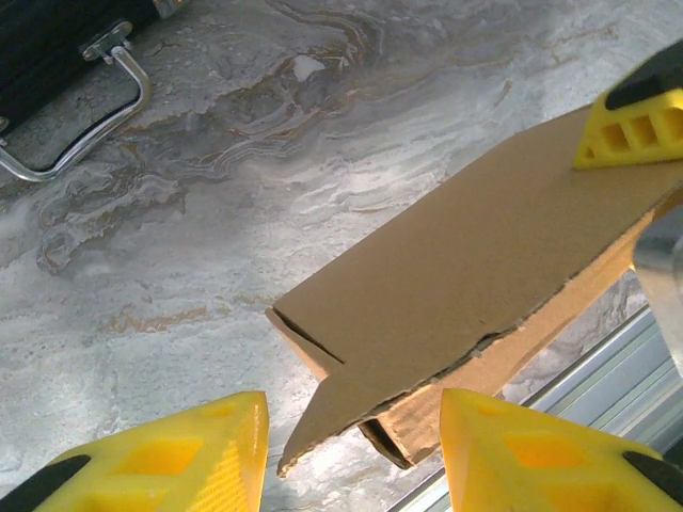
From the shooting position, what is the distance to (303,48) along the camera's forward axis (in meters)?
0.300

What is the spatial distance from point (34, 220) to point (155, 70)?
0.424 feet

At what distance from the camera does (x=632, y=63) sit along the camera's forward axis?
327mm

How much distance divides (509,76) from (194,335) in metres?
0.298

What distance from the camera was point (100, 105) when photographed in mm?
282

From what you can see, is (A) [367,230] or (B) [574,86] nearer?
(A) [367,230]

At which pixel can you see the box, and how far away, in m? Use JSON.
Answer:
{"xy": [459, 277], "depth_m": 0.130}

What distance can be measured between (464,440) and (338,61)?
288 millimetres

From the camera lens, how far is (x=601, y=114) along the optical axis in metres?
0.137

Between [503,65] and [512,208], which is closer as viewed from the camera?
[512,208]

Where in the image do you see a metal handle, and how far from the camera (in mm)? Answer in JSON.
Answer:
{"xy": [130, 66], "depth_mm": 263}

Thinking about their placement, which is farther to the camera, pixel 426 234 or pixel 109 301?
pixel 109 301

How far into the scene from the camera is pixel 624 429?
0.309 metres

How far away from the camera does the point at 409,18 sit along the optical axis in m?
0.309

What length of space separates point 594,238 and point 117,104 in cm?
29.9

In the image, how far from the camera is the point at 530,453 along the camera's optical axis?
0.071 metres

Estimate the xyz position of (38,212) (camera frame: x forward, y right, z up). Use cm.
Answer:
(27.6, -20.5, 2.9)

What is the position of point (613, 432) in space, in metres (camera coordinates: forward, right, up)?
(0.309, 0.199, -0.131)

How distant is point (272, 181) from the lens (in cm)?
29.3
